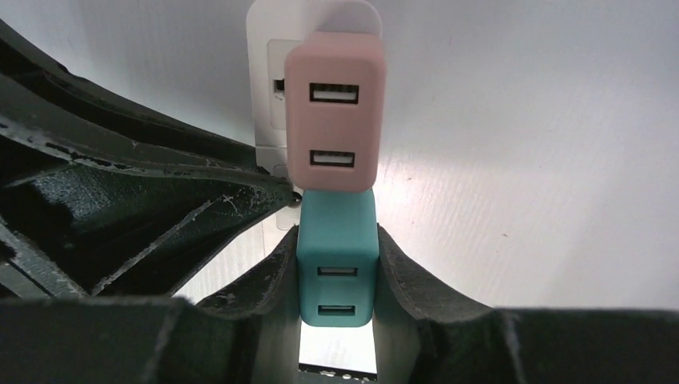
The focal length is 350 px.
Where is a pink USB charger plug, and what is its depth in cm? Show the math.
Location: (335, 67)
Opposite edges: (286, 110), (382, 113)
Span in the image = sqrt((382 - 286)^2 + (113 - 110)^2) = 96 px
Actual span: about 2.4 cm
Depth = focal length * actual span / span in the image = 350 * 2.4 / 96 = 8.8 cm
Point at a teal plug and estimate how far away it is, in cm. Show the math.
Location: (338, 247)
Opposite edges: (297, 258), (378, 258)
Span in the image = 378 - 297 = 81 px
Actual span: about 2.4 cm
Depth = focal length * actual span / span in the image = 350 * 2.4 / 81 = 10.4 cm
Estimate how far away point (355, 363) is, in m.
0.248
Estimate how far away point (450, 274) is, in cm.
20.3
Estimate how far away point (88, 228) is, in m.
0.091
